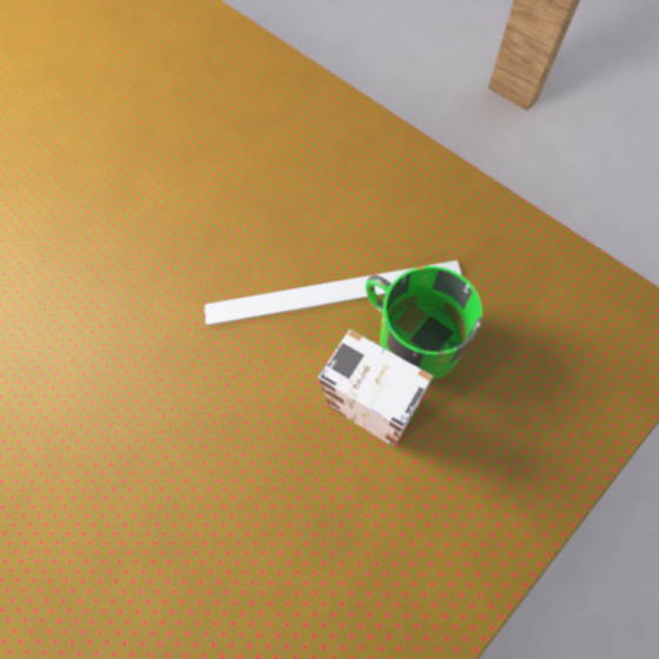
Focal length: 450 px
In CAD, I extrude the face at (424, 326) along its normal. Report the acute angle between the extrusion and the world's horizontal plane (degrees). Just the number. 90
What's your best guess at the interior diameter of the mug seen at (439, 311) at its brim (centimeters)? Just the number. 8
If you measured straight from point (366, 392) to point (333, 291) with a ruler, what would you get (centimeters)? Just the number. 18
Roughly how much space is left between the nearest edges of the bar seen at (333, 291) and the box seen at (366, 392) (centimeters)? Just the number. 8
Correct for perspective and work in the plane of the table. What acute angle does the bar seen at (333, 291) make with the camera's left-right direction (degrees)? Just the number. 9
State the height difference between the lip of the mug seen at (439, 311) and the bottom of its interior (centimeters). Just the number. 8
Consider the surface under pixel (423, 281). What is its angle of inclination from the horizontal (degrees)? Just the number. 90
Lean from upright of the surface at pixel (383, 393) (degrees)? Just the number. 90
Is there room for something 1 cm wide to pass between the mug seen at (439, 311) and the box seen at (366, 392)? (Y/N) Y.
